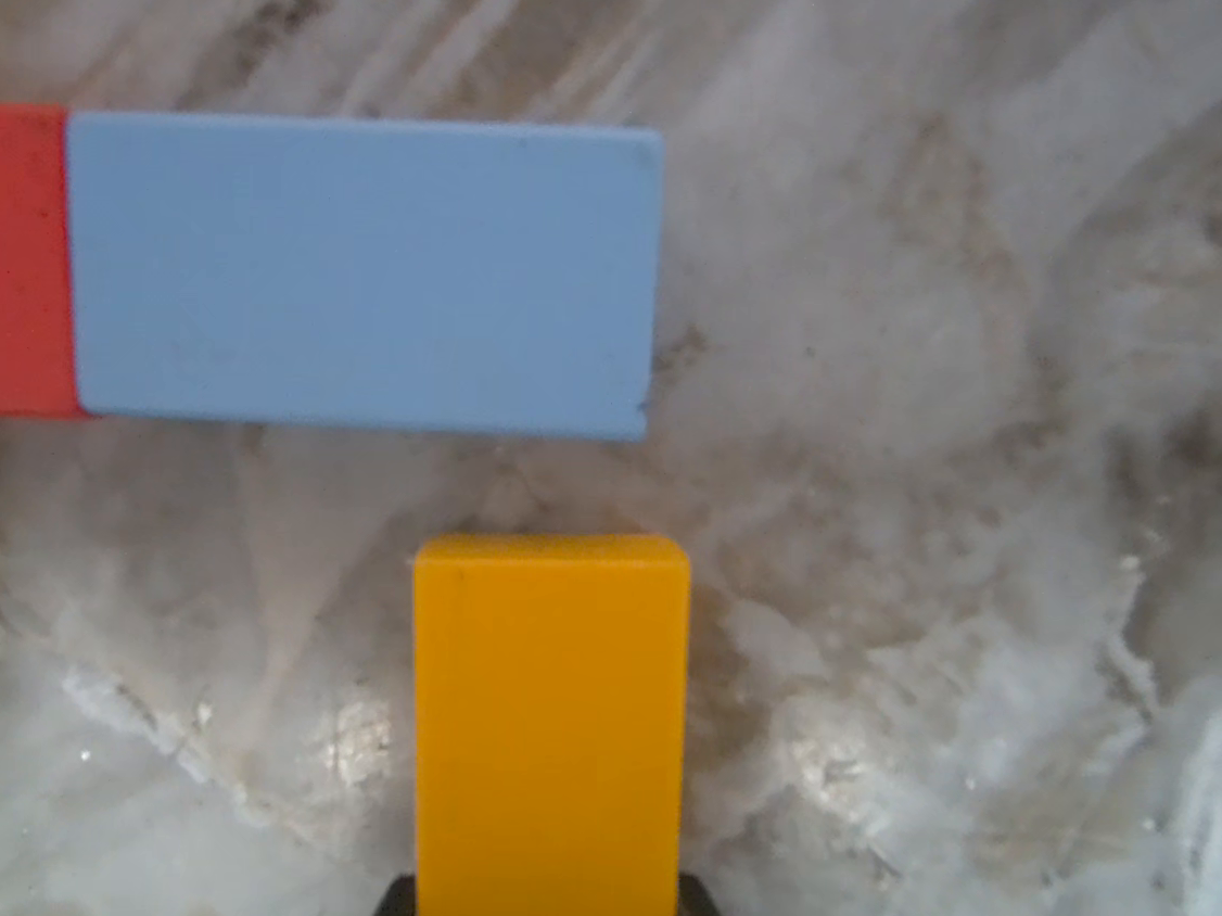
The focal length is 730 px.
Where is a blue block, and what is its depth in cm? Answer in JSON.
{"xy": [313, 270], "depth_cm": 7.4}
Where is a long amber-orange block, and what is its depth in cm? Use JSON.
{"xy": [551, 623], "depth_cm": 7.6}
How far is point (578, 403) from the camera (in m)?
0.074
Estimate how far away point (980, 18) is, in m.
0.081
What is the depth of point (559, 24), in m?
0.083
